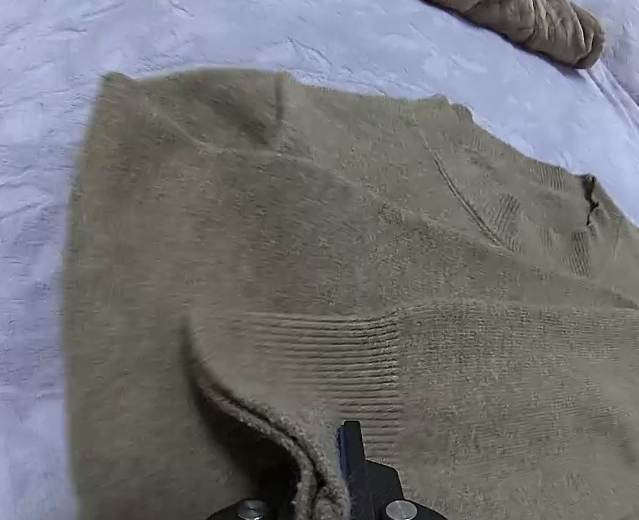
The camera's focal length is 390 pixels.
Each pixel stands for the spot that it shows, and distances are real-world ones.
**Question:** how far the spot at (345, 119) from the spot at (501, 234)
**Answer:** 94 millimetres

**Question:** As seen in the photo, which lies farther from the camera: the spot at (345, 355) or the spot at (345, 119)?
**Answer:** the spot at (345, 119)

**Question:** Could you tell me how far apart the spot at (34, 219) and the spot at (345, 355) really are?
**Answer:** 127 millimetres

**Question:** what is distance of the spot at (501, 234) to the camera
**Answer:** 180 millimetres

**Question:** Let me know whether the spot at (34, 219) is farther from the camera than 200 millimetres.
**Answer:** no

